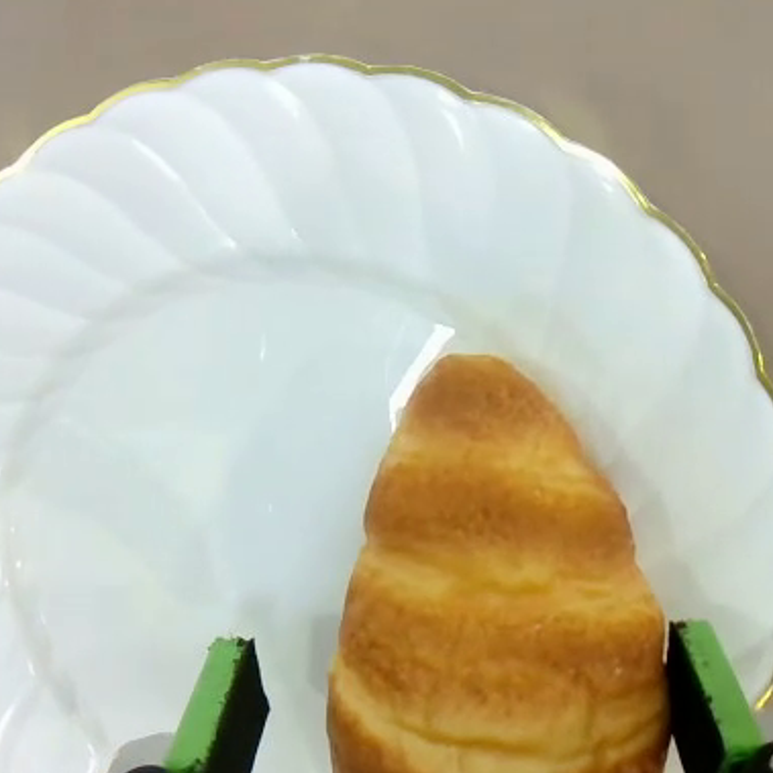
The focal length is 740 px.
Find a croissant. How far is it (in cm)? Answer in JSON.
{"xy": [494, 637], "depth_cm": 11.3}
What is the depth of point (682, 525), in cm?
14.2
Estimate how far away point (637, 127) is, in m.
0.138
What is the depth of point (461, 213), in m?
0.136
